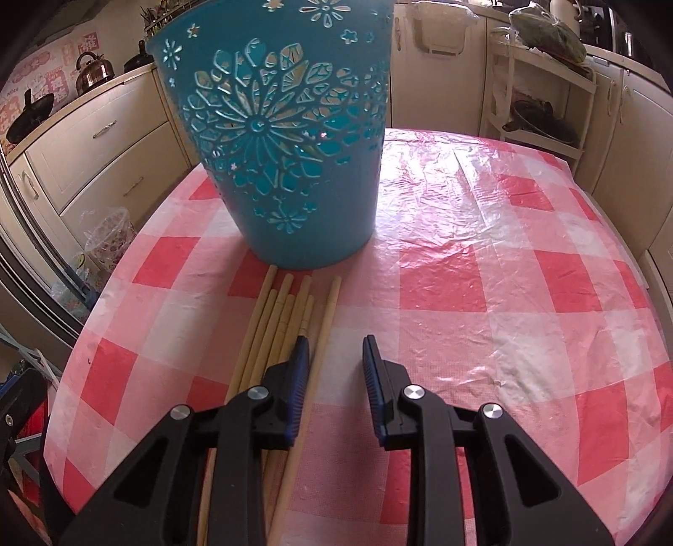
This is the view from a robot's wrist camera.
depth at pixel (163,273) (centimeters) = 18.0
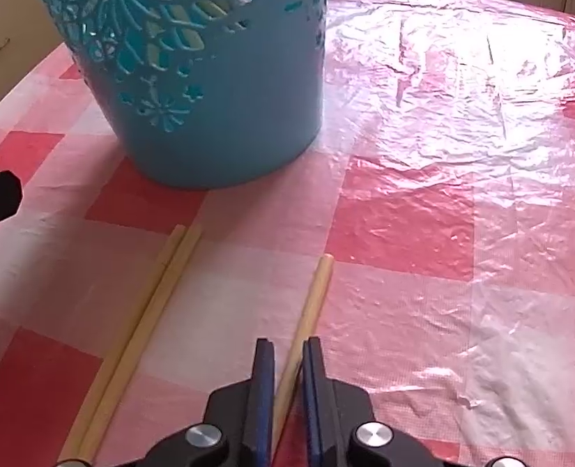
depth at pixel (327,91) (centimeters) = 21.9
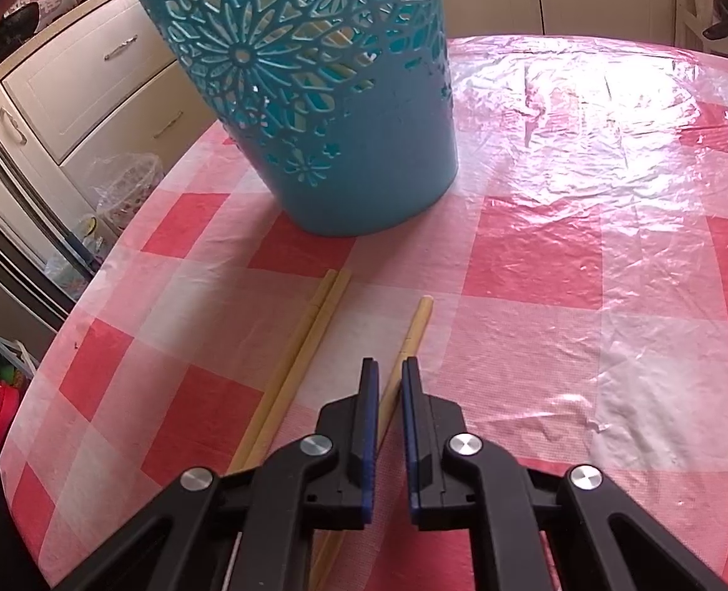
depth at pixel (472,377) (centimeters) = 12.4
